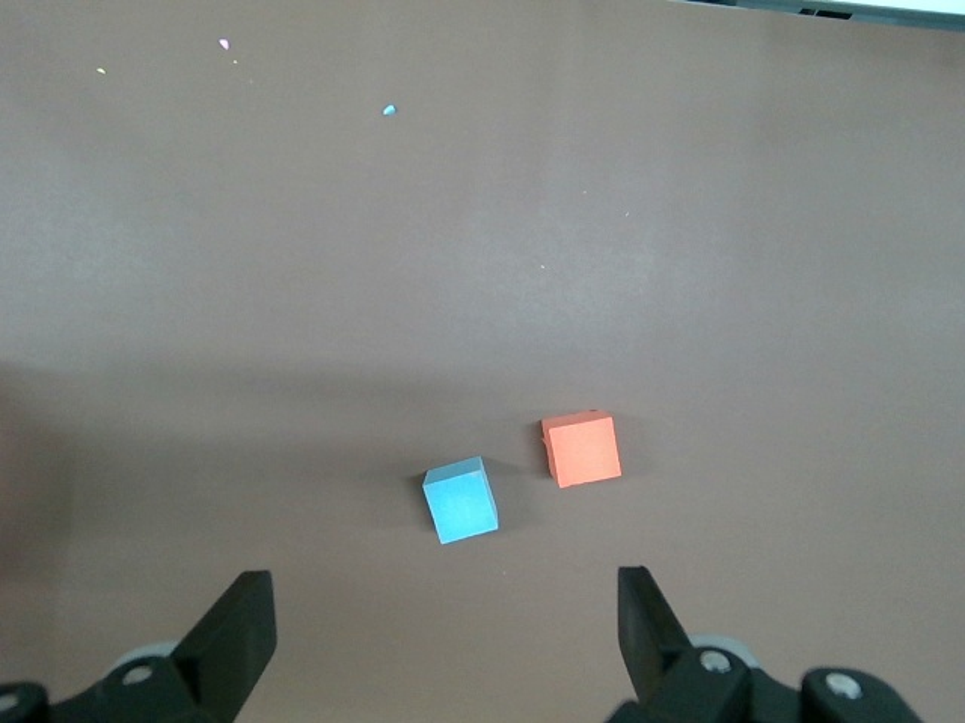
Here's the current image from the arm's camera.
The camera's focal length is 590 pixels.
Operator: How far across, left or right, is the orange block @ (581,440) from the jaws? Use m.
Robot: Right by 0.105 m
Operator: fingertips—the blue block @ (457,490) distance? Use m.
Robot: Approximately 0.403 m
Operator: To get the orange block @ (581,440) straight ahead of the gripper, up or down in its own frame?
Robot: Down
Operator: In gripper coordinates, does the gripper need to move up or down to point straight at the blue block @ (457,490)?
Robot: Down
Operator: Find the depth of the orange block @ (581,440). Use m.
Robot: Approximately 0.557 m
